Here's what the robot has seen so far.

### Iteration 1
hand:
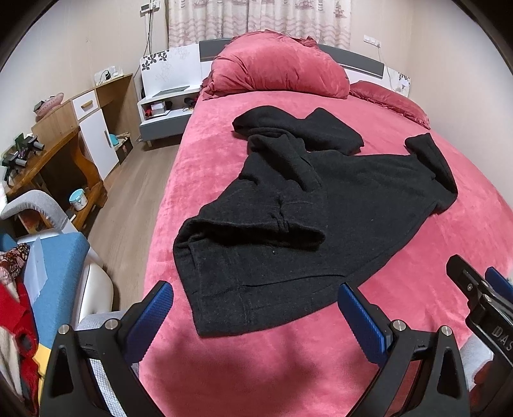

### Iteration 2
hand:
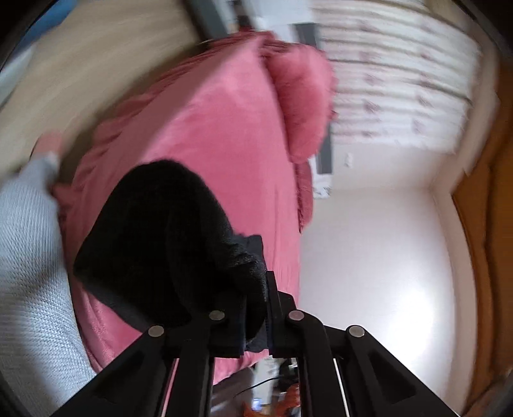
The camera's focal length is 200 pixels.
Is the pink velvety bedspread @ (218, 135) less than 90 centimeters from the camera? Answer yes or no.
Yes.
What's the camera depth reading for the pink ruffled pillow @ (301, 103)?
95.2 centimeters.
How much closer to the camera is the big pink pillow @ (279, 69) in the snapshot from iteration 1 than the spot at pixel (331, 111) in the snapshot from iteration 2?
74.8 centimeters.
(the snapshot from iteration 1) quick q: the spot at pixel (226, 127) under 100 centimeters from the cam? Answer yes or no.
Yes.
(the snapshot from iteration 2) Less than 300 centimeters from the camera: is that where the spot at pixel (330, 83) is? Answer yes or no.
Yes.
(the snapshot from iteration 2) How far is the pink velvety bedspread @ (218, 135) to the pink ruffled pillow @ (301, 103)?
83.1 centimeters.
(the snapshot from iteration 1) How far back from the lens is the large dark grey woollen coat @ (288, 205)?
24.8 centimeters.
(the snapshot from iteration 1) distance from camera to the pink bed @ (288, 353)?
17.5 centimeters.
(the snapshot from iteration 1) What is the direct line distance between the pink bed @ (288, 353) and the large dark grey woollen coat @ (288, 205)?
17.6 centimeters.
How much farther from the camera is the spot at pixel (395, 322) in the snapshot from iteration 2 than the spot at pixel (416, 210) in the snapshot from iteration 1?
149.5 centimeters.
